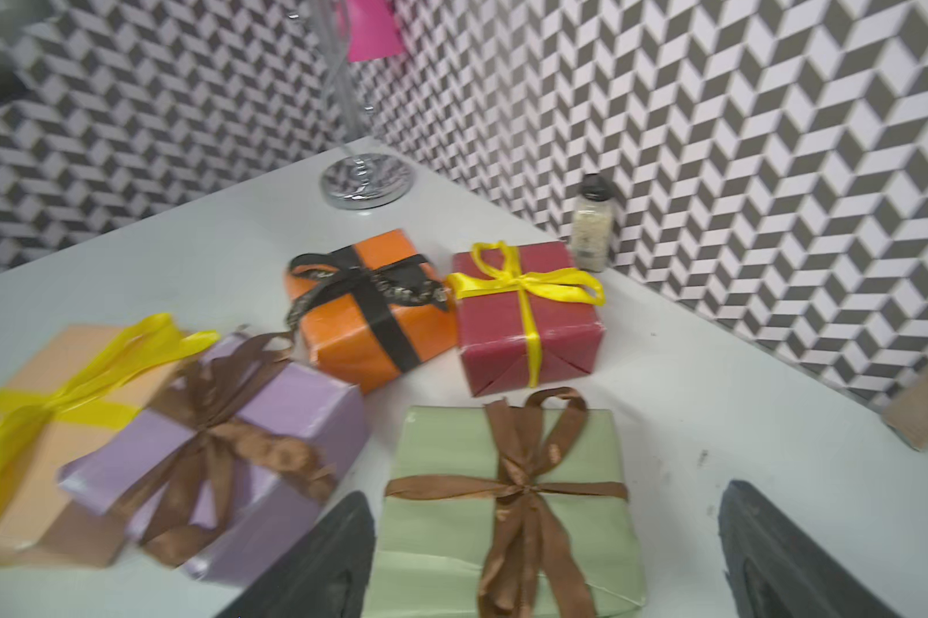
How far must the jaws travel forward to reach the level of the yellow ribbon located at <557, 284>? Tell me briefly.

Estimated 30.1 cm.

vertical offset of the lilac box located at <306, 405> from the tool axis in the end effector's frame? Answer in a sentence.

In the tool frame, the vertical correction needed to align with the lilac box located at <306, 405> is 12.5 cm down.

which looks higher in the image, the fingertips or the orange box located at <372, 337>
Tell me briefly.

The orange box located at <372, 337> is higher in the image.

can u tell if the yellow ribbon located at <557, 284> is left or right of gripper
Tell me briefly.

Easy: right.

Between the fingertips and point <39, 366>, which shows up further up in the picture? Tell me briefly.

Point <39, 366> is further up in the picture.

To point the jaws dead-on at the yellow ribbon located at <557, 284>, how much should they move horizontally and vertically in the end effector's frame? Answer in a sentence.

Shift 4.5 cm to the right and 9.6 cm down.

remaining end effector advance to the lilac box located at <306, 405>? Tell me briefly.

Still 16.4 cm.

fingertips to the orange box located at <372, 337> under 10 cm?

nope

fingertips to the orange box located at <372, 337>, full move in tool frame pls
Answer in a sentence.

Measured from the fingertips in the gripper's frame, the orange box located at <372, 337> lies 13.5 cm to the left, 12.2 cm down and 24.5 cm forward.

